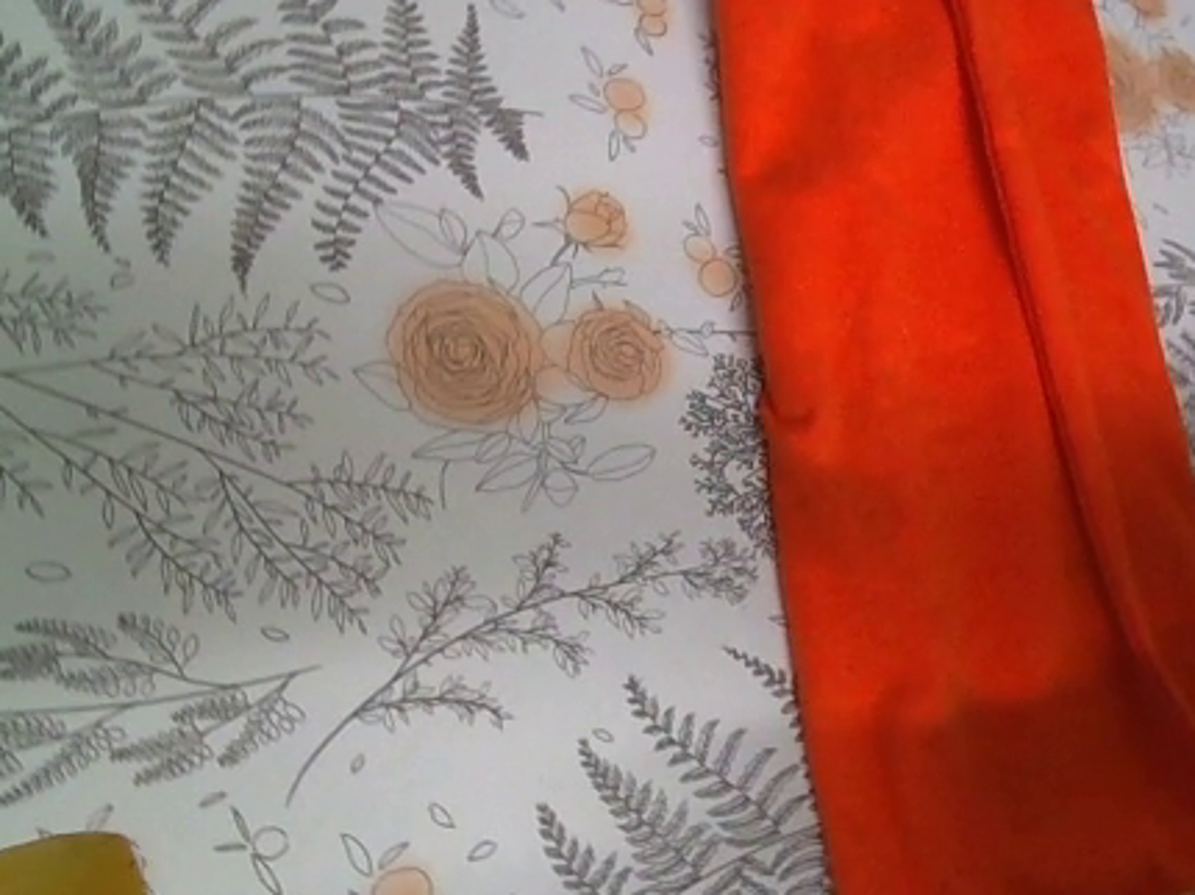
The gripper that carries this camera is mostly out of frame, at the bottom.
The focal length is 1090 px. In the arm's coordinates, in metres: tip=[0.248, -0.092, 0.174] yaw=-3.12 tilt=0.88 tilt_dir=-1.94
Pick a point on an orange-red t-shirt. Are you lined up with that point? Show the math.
Orange-red t-shirt: at (960, 451)
Going straight down, the gripper lands at: (370, 869)
Offset right in the image ≈ 0.162 m
Offset up in the image ≈ 0.117 m
Image right, in the arm's axes = (cos(yaw), sin(yaw)) = (cos(-3.12), sin(-3.12)) = (-1.000, -0.022)
Image up, in the arm's axes = (-sin(yaw), cos(yaw)) = (0.022, -1.000)
Move = offset right * image right + offset up * image up = 0.162 * (-1.000, -0.022) + 0.117 * (0.022, -1.000) = (-0.159, -0.121) m
New position = tip + move = (0.248, -0.092) + (-0.159, -0.121) = (0.089, -0.213) m
Length of the move = sqrt((-0.159)^2 + (-0.121)^2) = 0.200 m
Lined up (within 0.02 m)? 0.200 >= 0.02, so no
